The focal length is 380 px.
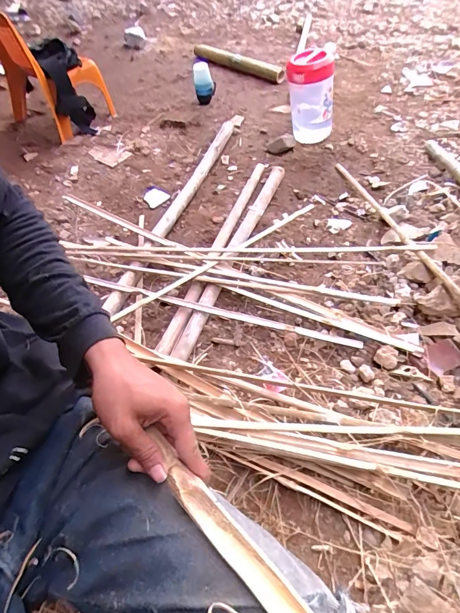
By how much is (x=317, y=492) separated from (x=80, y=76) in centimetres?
183.6

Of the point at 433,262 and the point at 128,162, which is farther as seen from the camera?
the point at 128,162

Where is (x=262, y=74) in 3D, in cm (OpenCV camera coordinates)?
(15.5, -112.0, 185.9)

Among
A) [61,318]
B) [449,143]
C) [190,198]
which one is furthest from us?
[449,143]

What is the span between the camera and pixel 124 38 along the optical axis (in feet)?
7.748

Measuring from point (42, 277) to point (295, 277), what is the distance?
2.350 ft

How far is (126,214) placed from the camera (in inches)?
48.60

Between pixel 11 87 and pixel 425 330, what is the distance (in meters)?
1.848

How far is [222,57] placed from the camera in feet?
6.744

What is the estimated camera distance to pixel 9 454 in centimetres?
38.0

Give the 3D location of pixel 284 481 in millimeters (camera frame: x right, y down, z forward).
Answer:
(95, 307, 675)

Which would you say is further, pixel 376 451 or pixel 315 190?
pixel 315 190

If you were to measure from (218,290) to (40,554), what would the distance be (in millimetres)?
673

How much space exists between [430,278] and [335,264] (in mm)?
222

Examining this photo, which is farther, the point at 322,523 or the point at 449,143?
the point at 449,143

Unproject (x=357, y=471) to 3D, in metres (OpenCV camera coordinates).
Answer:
(0.218, 0.283, 0.660)

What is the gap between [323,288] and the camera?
909 mm

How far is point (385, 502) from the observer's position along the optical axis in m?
0.645

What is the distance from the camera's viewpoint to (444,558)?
1.947 feet

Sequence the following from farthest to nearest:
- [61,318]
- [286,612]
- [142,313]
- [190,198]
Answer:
[190,198] > [142,313] > [61,318] > [286,612]

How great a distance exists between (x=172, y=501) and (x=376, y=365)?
59.3cm

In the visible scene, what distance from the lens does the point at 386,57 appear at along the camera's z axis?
80.07 inches

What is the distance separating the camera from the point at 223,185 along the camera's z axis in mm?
1296
